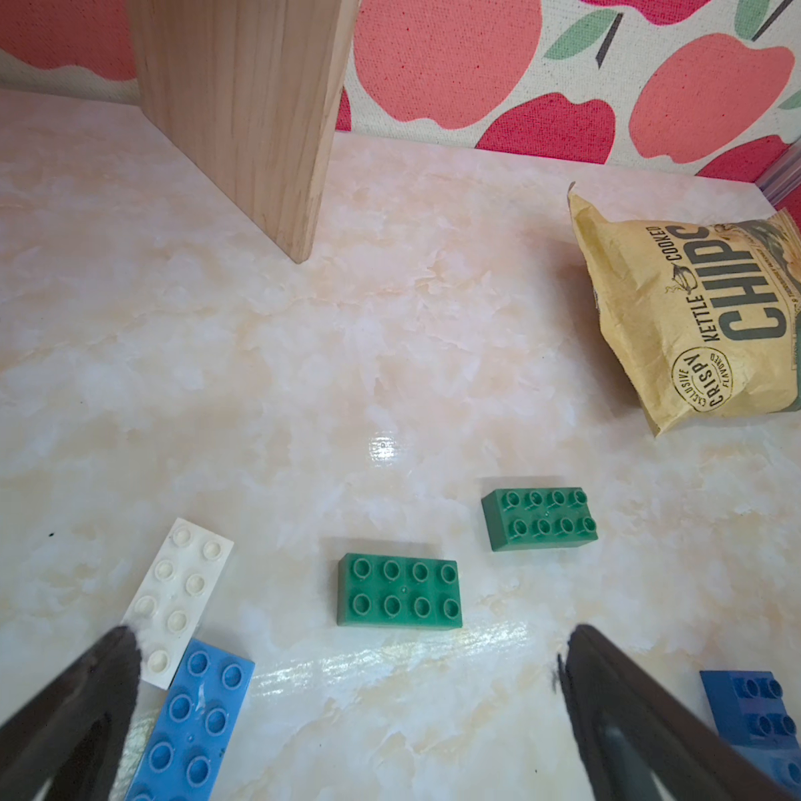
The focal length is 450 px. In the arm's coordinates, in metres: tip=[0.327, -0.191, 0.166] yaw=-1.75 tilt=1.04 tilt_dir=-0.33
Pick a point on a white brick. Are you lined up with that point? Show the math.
White brick: pixel (181, 597)
Going straight down, the gripper lands at: (283, 670)
Error right in the image: about -0.052 m
Error up in the image: about 0.027 m
Image right, in the arm's axes = (cos(yaw), sin(yaw)) = (cos(-1.75), sin(-1.75)) = (-0.178, -0.984)
Image up, in the arm's axes = (-sin(yaw), cos(yaw)) = (0.984, -0.178)
Move = error right * image right + error up * image up = -0.052 * (-0.178, -0.984) + 0.027 * (0.984, -0.178) = (0.036, 0.046) m
New position = tip + move = (0.327, -0.191) + (0.036, 0.046) = (0.363, -0.145) m
Length of the move = sqrt(0.036^2 + 0.046^2) = 0.058 m
Lined up (within 0.02 m)? 0.058 >= 0.02, so no
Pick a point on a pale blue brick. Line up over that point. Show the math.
Pale blue brick: pixel (202, 722)
Going straight down, the gripper lands at: (283, 670)
Error right in the image: about -0.034 m
Error up in the image: about -0.018 m
Image right, in the arm's axes = (cos(yaw), sin(yaw)) = (cos(-1.75), sin(-1.75)) = (-0.178, -0.984)
Image up, in the arm's axes = (-sin(yaw), cos(yaw)) = (0.984, -0.178)
Move = error right * image right + error up * image up = -0.034 * (-0.178, -0.984) + (-0.018) * (0.984, -0.178) = (-0.012, 0.037) m
New position = tip + move = (0.327, -0.191) + (-0.012, 0.037) = (0.315, -0.154) m
Length of the move = sqrt((-0.012)^2 + 0.037^2) = 0.039 m
Lined up to begin with (within 0.02 m)? 0.039 >= 0.02, so no
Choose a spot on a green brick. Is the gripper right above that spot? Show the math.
Green brick: pixel (398, 591)
Going straight down, the gripper lands at: (283, 670)
Error right in the image: about 0.056 m
Error up in the image: about 0.034 m
Image right, in the arm's axes = (cos(yaw), sin(yaw)) = (cos(-1.75), sin(-1.75)) = (-0.178, -0.984)
Image up, in the arm's axes = (-sin(yaw), cos(yaw)) = (0.984, -0.178)
Move = error right * image right + error up * image up = 0.056 * (-0.178, -0.984) + 0.034 * (0.984, -0.178) = (0.023, -0.061) m
New position = tip + move = (0.327, -0.191) + (0.023, -0.061) = (0.350, -0.252) m
Length of the move = sqrt(0.023^2 + (-0.061)^2) = 0.065 m
Lined up (within 0.02 m)? 0.065 >= 0.02, so no
